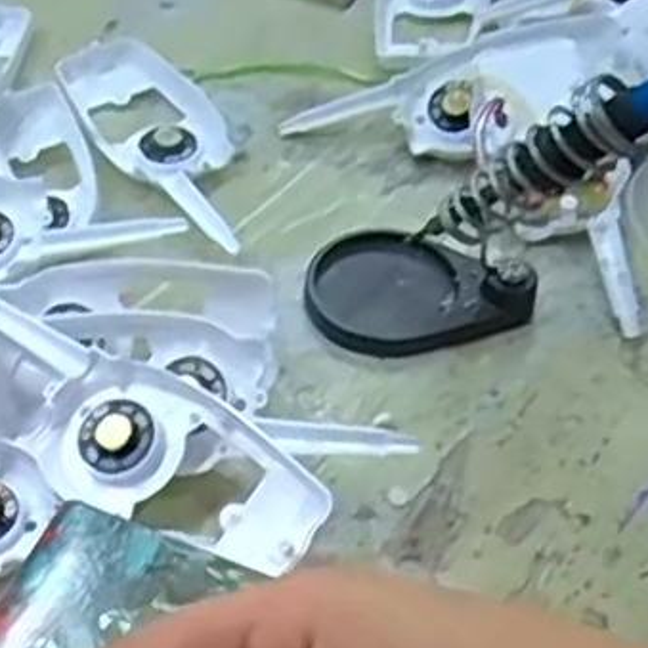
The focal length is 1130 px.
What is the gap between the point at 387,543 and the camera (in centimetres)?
40.7

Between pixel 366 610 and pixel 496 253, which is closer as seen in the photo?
pixel 366 610

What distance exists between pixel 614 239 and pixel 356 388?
0.136 m

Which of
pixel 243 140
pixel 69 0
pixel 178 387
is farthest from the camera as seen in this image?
pixel 69 0

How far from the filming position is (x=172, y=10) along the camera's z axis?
64.9 centimetres

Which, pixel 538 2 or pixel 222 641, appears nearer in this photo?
pixel 222 641

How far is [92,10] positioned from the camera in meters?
0.657

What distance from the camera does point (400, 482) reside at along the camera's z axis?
0.424 meters

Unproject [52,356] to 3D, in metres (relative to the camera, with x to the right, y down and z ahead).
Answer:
(-0.101, 0.012, 0.417)

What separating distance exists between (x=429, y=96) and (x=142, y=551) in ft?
1.145

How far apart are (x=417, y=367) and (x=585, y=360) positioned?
69mm

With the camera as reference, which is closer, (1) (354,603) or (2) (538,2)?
(1) (354,603)

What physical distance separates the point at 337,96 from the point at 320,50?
3.8 cm

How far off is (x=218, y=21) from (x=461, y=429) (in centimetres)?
31.4

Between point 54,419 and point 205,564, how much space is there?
13.6 centimetres

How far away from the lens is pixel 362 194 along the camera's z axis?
537 millimetres

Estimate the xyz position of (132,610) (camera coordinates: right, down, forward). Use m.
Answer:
(-0.048, 0.072, 0.279)

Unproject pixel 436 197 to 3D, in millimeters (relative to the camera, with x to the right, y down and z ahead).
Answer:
(53, -60, 550)

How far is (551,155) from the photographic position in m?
0.415

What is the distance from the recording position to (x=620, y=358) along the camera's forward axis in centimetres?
47.4

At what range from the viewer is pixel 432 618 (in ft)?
0.691

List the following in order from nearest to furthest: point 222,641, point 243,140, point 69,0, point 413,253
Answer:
point 222,641 → point 413,253 → point 243,140 → point 69,0

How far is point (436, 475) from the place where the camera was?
0.429 m
